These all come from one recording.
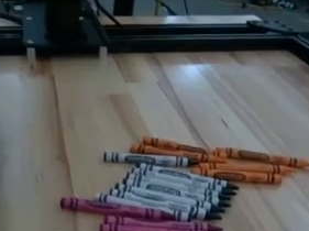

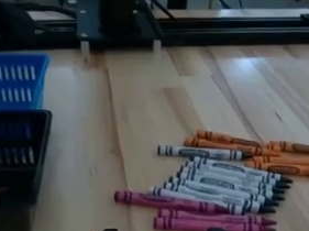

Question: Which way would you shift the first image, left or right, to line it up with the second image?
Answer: right

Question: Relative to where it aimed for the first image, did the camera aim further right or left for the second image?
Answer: left

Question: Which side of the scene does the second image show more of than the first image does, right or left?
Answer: left

